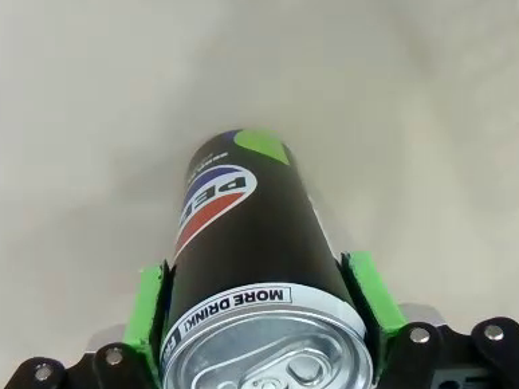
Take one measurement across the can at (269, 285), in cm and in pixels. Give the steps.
Physical size ≈ 4.7 cm
Edge pixels: (172, 285), (345, 285)
Size in pixels = 345 − 172 = 173 px
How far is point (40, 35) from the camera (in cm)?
21.5
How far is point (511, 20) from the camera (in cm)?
22.5
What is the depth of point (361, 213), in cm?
25.2
